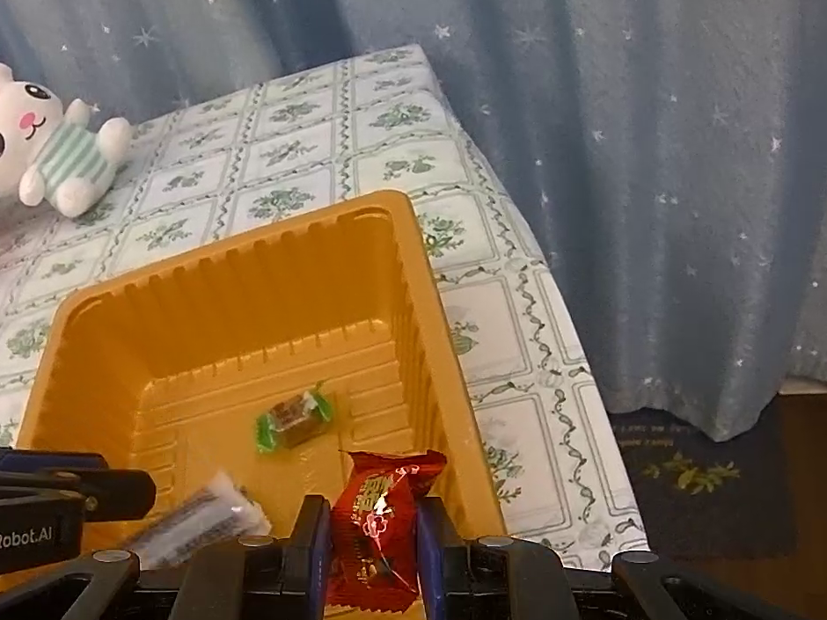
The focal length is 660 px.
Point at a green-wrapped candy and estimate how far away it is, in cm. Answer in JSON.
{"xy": [297, 420], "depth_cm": 32.0}
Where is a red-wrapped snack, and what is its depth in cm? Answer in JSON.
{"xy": [379, 521], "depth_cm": 13.1}
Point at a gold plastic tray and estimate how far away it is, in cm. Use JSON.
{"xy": [234, 284], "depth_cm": 36.4}
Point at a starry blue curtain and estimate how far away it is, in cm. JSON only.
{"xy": [639, 55], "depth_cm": 66.1}
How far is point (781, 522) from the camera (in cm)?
92.2
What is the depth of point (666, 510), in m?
1.005
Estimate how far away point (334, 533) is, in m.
0.129
